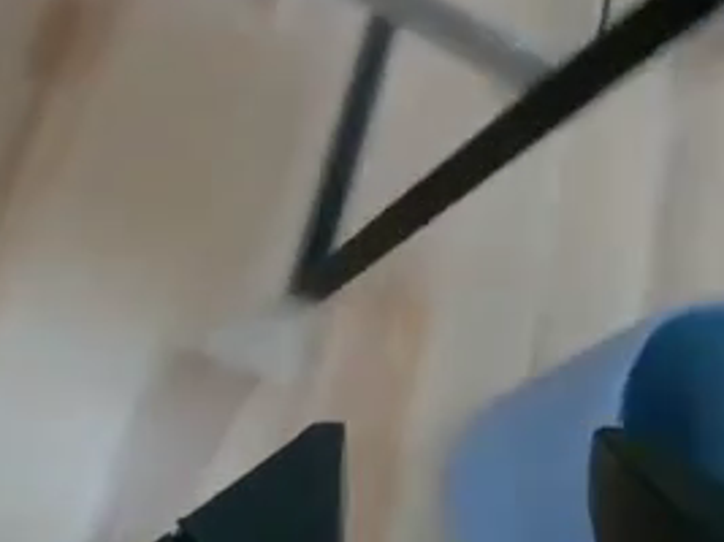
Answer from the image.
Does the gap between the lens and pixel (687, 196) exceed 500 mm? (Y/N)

N.

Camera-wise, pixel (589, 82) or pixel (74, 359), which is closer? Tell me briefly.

Pixel (589, 82), by the look of it.

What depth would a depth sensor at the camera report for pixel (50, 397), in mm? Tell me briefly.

Estimated at 251 mm.

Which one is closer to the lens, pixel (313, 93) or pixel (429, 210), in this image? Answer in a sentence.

It's pixel (429, 210).

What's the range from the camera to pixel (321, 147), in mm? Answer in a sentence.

Its depth is about 311 mm.

